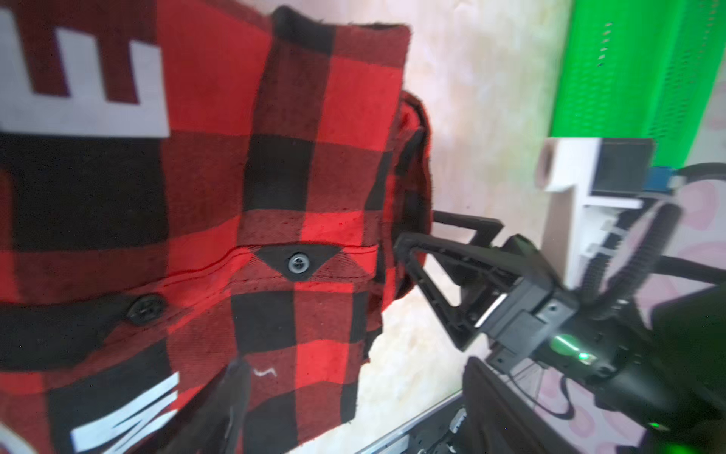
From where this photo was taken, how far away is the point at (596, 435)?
493 mm.
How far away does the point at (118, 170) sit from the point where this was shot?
78 mm.
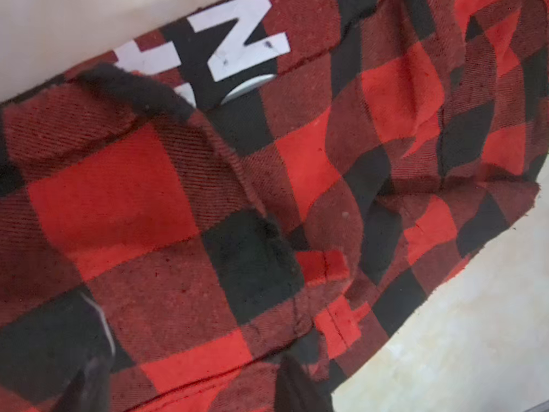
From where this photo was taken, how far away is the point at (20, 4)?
103 mm.
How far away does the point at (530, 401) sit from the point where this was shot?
558 mm.
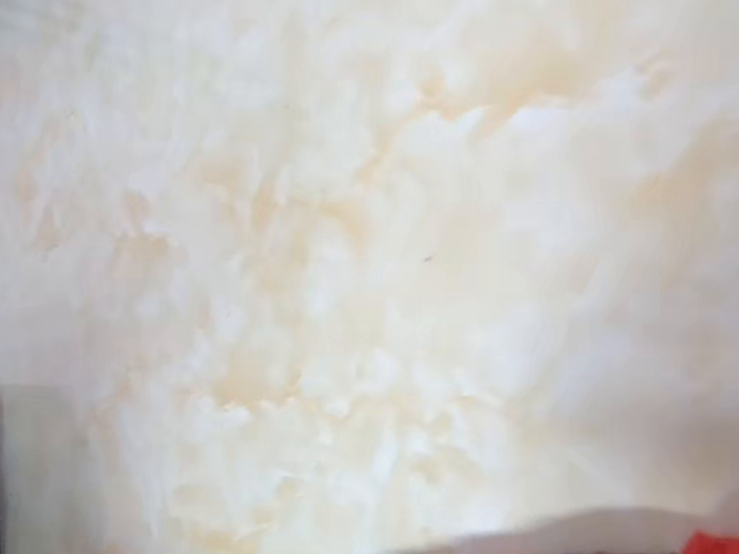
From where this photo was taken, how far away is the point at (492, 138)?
155 mm.
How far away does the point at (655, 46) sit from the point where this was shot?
124 mm.
